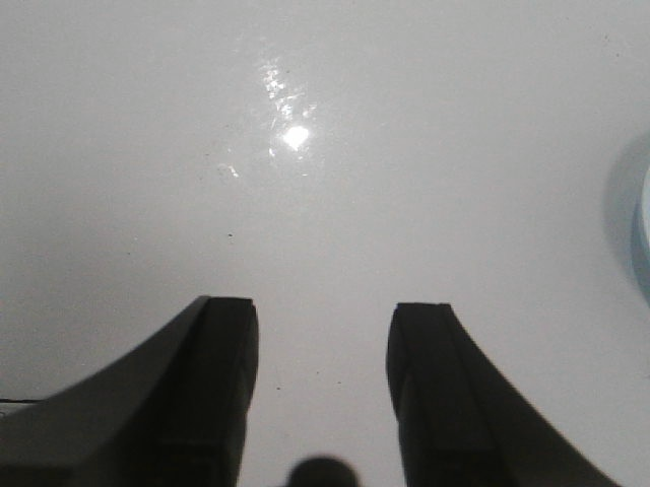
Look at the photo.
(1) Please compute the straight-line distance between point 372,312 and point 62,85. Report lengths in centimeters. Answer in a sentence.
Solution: Taking depth into account, point 372,312 and point 62,85 are 31.0 centimeters apart.
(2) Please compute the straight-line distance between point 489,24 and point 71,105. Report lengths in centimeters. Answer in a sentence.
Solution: Taking depth into account, point 489,24 and point 71,105 are 35.5 centimeters apart.
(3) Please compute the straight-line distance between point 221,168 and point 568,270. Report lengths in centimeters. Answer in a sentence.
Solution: Taking depth into account, point 221,168 and point 568,270 are 26.6 centimeters apart.
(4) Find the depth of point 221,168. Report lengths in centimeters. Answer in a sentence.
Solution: In this image, the depth of point 221,168 is roughly 38.5 centimeters.
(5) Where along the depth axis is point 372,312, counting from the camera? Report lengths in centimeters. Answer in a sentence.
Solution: The depth of point 372,312 is 34.8 centimeters.
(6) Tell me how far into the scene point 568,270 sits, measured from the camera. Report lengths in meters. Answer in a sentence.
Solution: Point 568,270 lies at roughly 0.359 meters from the camera.
